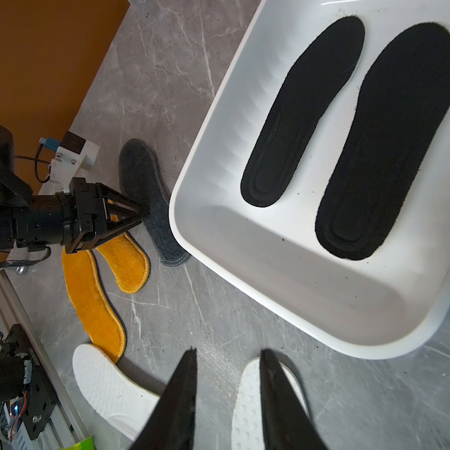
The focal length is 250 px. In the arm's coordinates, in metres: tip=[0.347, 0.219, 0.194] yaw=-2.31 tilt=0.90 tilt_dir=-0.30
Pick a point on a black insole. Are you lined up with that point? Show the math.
Black insole: pixel (406, 94)
Spot straight below the gripper: (317, 333)
Offset right in the image ~ 0.109 m
Offset up in the image ~ 0.206 m
Image right, in the arm's axes = (cos(yaw), sin(yaw)) = (cos(-2.31), sin(-2.31)) = (-0.674, -0.739)
Image up, in the arm's axes = (-sin(yaw), cos(yaw)) = (0.739, -0.674)
Move = offset right * image right + offset up * image up = 0.109 * (-0.674, -0.739) + 0.206 * (0.739, -0.674) = (0.079, -0.219) m
Target = tip + move = (0.347, 0.219) + (0.079, -0.219) = (0.426, 0.000) m
Distance to move = sqrt(0.079**2 + (-0.219)**2) = 0.233 m
Lined up (within 0.02 m)? 0.233 >= 0.02, so no
